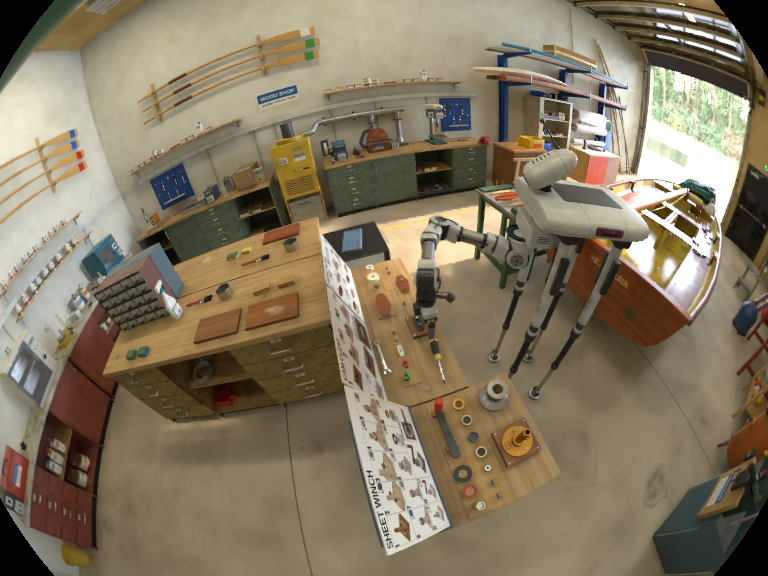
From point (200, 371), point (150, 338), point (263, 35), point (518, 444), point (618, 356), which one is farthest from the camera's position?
point (263, 35)

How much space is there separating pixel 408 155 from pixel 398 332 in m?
3.16

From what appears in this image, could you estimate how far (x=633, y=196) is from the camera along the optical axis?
7.540 feet

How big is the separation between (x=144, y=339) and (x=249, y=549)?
1550mm

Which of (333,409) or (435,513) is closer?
(435,513)

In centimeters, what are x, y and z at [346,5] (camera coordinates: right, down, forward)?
(-53.5, -402.9, 217.1)

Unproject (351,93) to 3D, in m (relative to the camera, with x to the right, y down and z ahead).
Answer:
(-0.483, -2.889, 3.160)

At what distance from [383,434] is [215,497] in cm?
172.5

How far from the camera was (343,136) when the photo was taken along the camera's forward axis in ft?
11.75

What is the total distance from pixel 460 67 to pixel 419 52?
2.462ft

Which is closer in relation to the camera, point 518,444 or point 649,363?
point 518,444

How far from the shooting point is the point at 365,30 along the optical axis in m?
2.52

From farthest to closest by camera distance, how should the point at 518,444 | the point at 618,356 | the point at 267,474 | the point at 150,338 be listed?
the point at 618,356 → the point at 267,474 → the point at 150,338 → the point at 518,444

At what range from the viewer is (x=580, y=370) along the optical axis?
62.93 inches

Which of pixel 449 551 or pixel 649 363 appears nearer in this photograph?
pixel 449 551

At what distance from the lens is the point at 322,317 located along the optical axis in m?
1.22

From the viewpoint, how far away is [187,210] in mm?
3077

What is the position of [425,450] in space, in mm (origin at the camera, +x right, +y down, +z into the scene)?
(137, 536, 749)

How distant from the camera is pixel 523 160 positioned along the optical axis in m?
3.36

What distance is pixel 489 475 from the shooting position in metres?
0.64

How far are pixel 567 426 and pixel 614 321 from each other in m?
0.82

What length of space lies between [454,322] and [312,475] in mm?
1612

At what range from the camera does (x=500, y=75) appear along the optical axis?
277.6 cm
